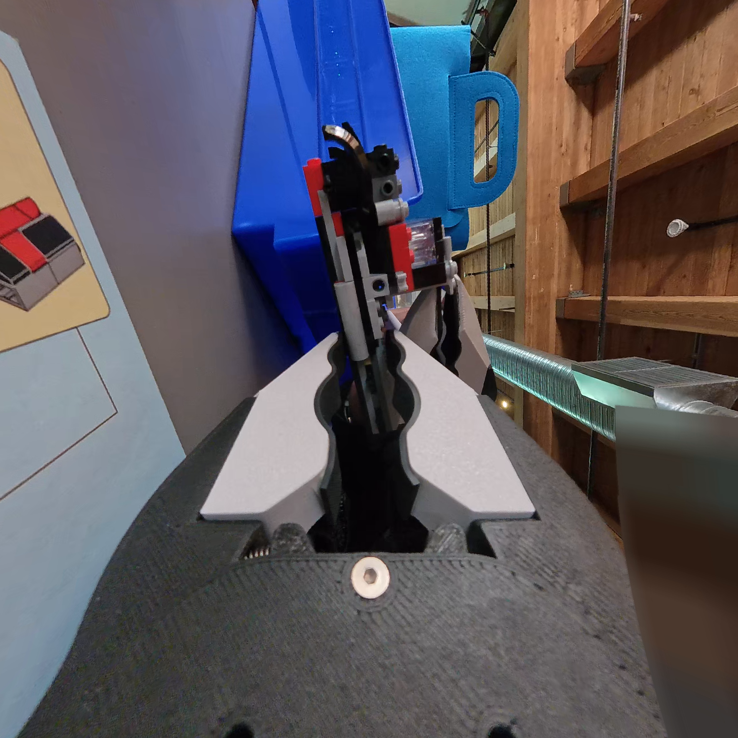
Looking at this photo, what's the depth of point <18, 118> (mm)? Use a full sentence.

From the viewpoint of this photo, point <18, 118> is 64 mm away.

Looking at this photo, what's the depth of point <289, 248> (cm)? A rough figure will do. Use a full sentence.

The estimated depth of point <289, 248> from the camera is 16 cm.

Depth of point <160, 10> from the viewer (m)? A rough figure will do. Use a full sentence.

The depth of point <160, 10> is 0.12 m.

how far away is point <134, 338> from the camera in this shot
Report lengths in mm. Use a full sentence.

In camera coordinates, point <134, 338> has a depth of 90 mm.

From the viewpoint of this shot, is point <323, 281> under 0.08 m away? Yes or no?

no

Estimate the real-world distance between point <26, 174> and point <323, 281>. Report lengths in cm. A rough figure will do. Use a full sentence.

The vector from point <26, 174> to point <323, 281> has a length of 13 cm.

